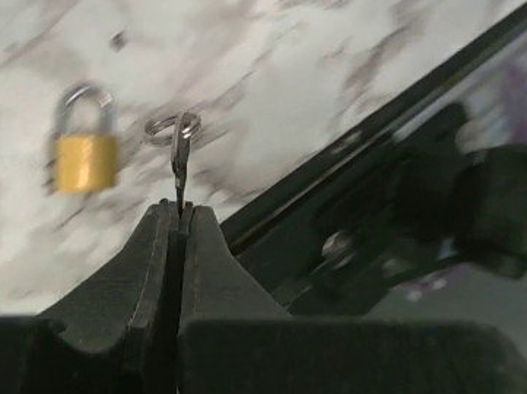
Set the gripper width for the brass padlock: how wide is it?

0.034 m.

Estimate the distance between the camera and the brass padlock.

0.312 m.

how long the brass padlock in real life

0.060 m.

